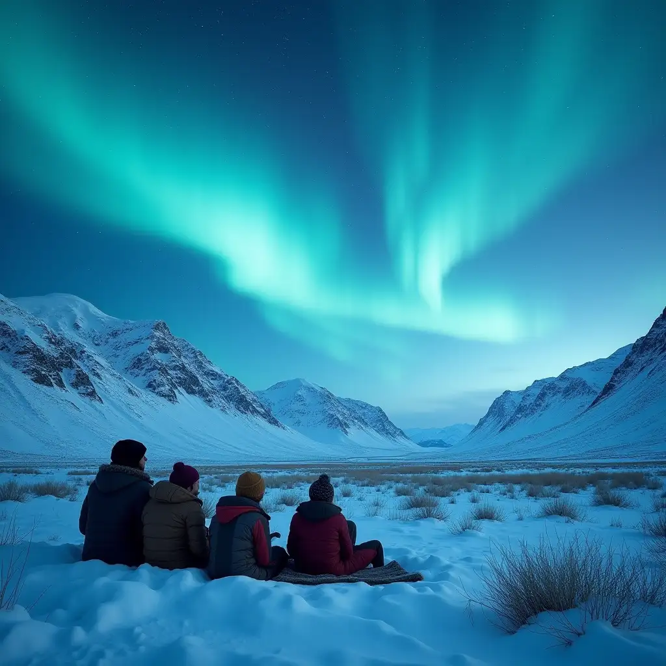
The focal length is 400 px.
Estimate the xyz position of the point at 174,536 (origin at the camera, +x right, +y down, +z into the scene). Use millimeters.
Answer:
(-1702, 2191, 4309)

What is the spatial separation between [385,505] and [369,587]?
832 centimetres

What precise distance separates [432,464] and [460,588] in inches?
2159

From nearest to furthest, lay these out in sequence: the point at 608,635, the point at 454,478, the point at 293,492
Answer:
1. the point at 608,635
2. the point at 293,492
3. the point at 454,478

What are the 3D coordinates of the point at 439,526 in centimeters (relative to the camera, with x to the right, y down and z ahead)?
(226, 408, 846)

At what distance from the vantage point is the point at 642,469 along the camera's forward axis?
25766 millimetres

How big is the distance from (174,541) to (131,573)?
47 centimetres

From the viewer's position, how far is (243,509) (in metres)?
4.11

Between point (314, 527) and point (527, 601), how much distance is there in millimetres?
2169

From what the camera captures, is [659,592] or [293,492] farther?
[293,492]

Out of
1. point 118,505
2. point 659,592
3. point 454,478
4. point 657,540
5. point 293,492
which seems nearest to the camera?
point 659,592

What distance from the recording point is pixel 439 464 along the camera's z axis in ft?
191

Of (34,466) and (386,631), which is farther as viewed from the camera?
(34,466)

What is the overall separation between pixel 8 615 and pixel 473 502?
455 inches

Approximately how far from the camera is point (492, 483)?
17.7 metres

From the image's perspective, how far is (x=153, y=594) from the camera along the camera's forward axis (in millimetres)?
3543

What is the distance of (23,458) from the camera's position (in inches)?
1996

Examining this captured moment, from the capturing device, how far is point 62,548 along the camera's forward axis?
4809 millimetres

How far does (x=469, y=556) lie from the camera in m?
5.77

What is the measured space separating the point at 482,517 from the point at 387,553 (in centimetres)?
417

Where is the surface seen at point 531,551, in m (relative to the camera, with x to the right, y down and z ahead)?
(2.98, 3.30, 6.04)

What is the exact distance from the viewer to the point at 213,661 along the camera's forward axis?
2670 millimetres
